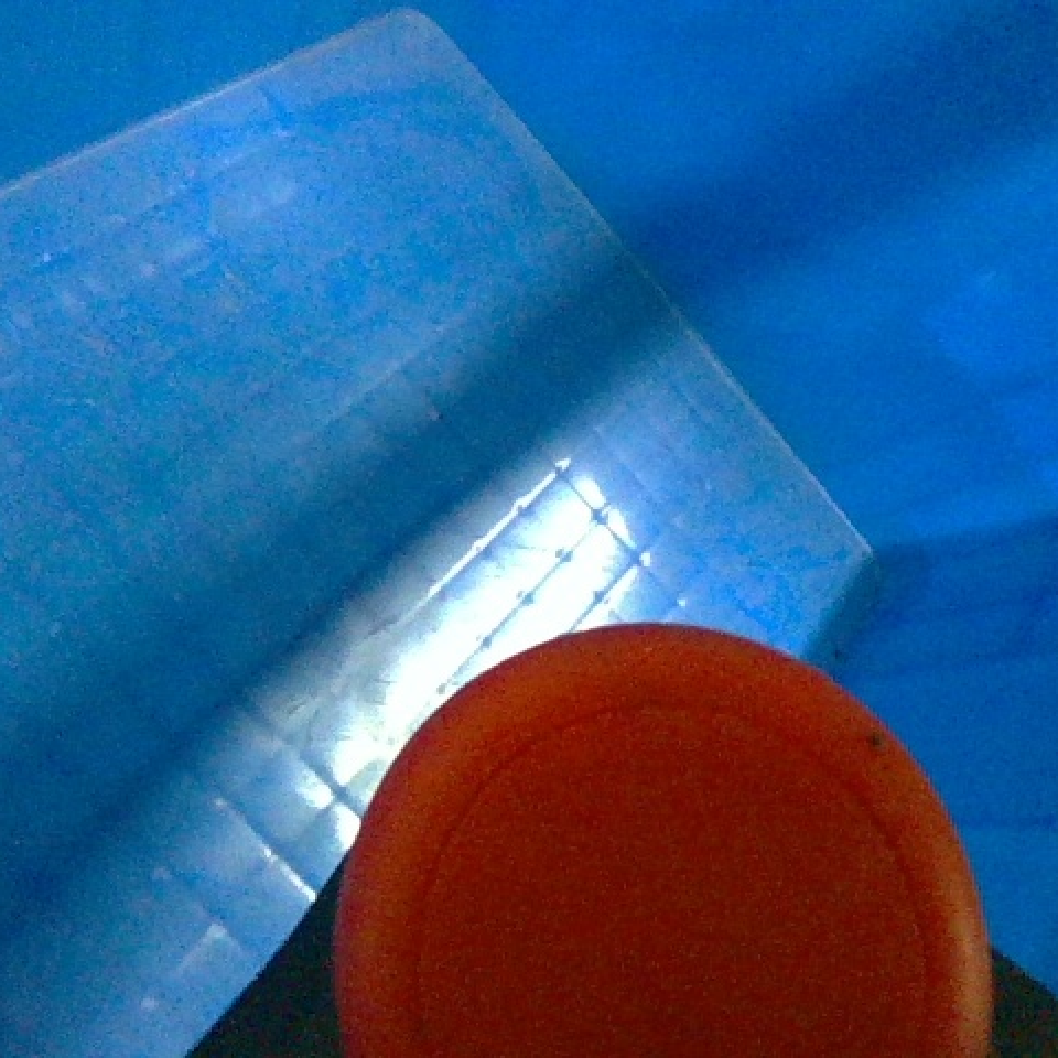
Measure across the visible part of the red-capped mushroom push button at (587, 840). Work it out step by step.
Physical span: about 4.5 cm
Edge pixels: (355, 840), (959, 840)
Span in pixels = 959 - 355 = 604 px
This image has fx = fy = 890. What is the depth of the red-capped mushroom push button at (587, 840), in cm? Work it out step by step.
Depth = focal length * physical span / span in pixels = 890 * 4.5 / 604 = 6.6 cm
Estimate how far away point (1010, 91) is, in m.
0.234
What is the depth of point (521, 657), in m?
0.069
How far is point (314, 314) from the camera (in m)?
0.282
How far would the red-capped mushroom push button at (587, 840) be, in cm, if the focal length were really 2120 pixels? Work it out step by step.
Depth = focal length * physical span / span in pixels = 2120 * 4.5 / 604 = 15.8 cm
